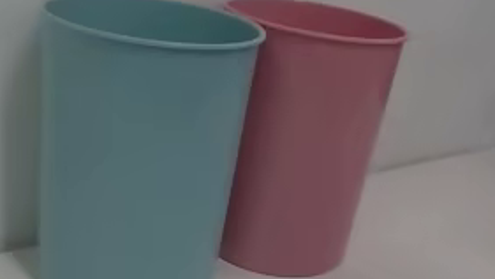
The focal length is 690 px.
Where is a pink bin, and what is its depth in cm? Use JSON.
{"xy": [307, 149], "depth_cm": 58.3}
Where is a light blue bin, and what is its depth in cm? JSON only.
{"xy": [131, 163], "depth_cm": 47.5}
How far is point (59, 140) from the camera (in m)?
0.489
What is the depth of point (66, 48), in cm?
45.9
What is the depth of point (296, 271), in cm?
64.0
